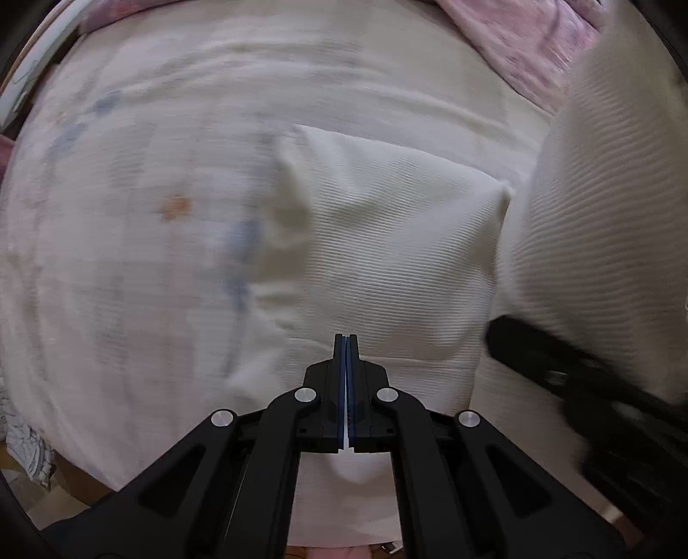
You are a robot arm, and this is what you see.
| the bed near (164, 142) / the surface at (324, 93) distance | 19 centimetres |
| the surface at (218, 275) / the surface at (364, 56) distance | 32 centimetres |
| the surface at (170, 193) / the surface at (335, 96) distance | 21 centimetres |
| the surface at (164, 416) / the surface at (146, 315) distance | 11 centimetres |
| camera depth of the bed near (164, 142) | 22 centimetres |
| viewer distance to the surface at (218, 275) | 22 centimetres |
